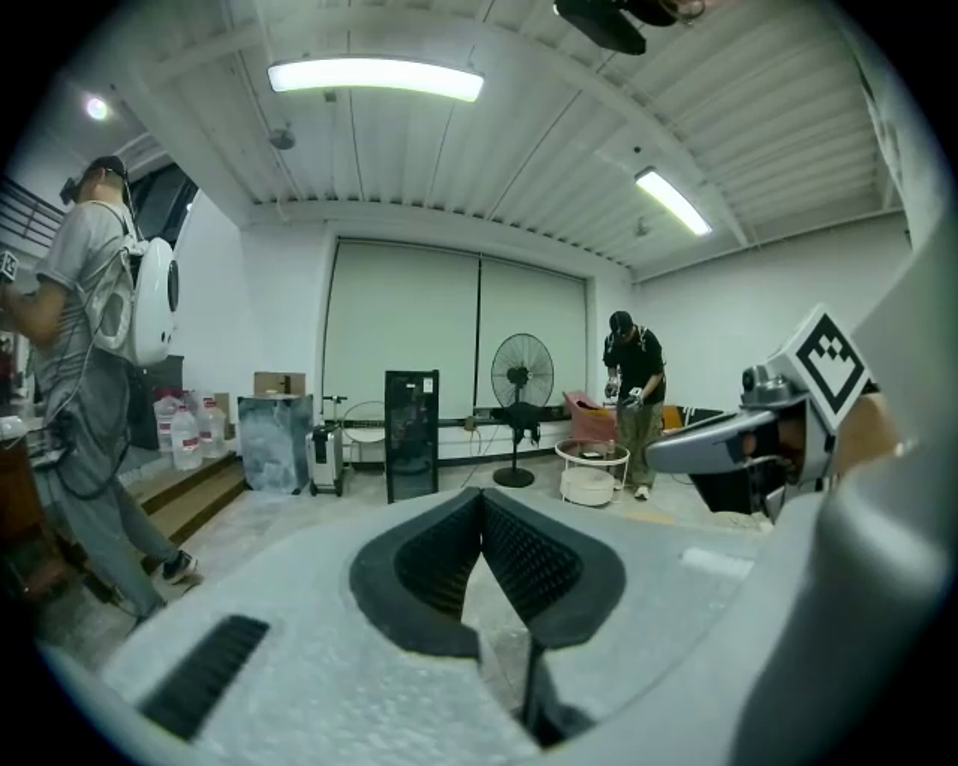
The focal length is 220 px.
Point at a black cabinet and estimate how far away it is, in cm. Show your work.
Pixel: (412, 433)
Opposite edges: (385, 435), (437, 436)
Apparent size = √((437 − 385)² + (436 − 435)²) = 52 px
Actual size ≈ 38.9 cm
Depth = focal length × actual size ÷ apparent size = 220 × 38.9 ÷ 52 = 164.6 cm
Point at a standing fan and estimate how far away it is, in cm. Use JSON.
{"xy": [521, 377], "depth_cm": 223.9}
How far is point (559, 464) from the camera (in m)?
2.591
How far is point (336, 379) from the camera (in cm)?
230.2
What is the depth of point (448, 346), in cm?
274.8
